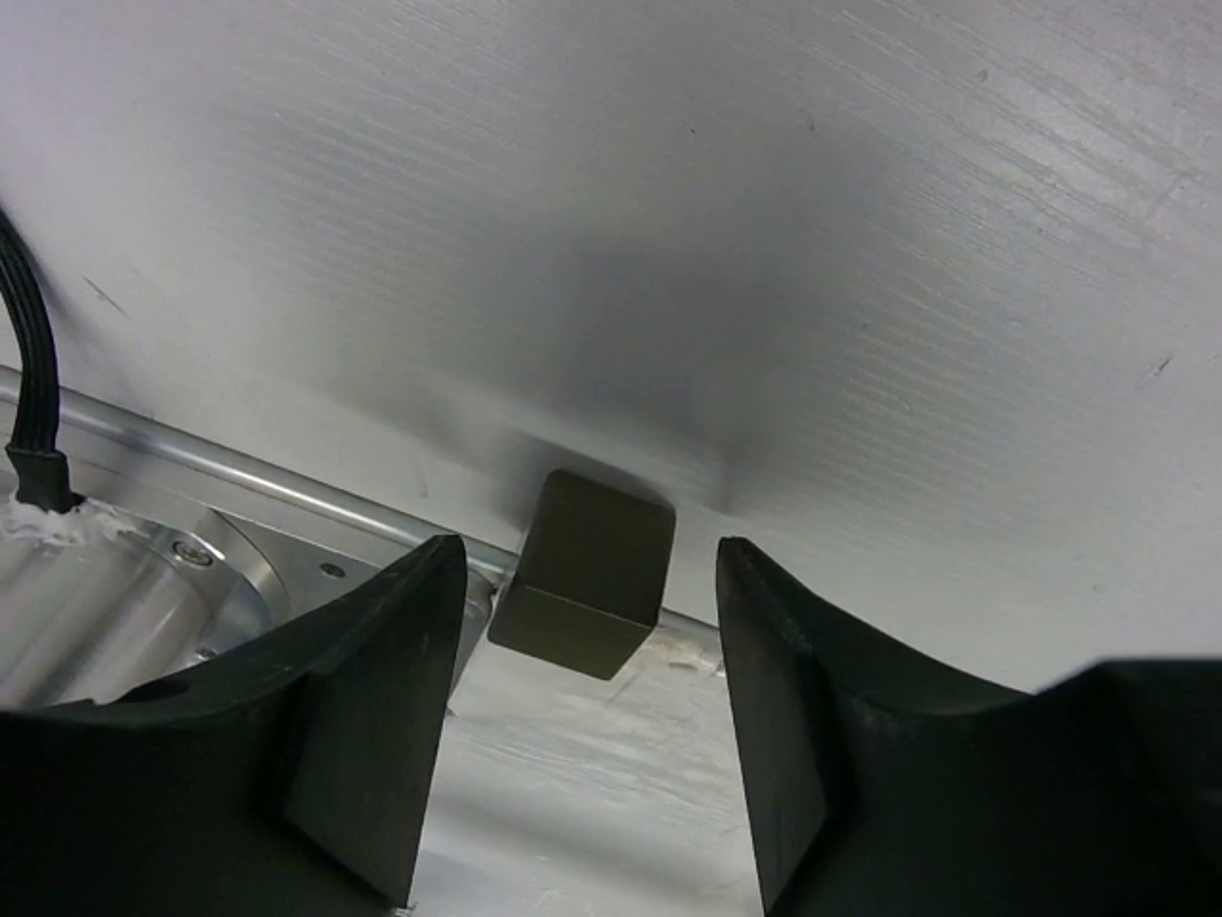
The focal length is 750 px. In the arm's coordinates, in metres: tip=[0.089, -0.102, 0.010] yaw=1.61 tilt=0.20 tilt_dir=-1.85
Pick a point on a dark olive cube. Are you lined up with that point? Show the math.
Dark olive cube: at (579, 610)
Where the gripper would land: (582, 587)
Offset right in the picture: about 0.001 m
Offset up in the picture: about 0.003 m
Picture right, in the arm's axes = (cos(yaw), sin(yaw)) = (cos(1.61), sin(1.61)) = (-0.039, 0.999)
Picture up, in the arm's axes = (-sin(yaw), cos(yaw)) = (-0.999, -0.039)
Move = offset right * picture right + offset up * picture up = 0.001 * (-0.039, 0.999) + 0.003 * (-0.999, -0.039) = (-0.003, 0.001) m
Target = tip + move = (0.089, -0.102) + (-0.003, 0.001) = (0.086, -0.101) m
Distance to move = sqrt((-0.003)^2 + 0.001^2) = 0.003 m
Lined up (within 0.02 m)? 0.003 < 0.02, so yes
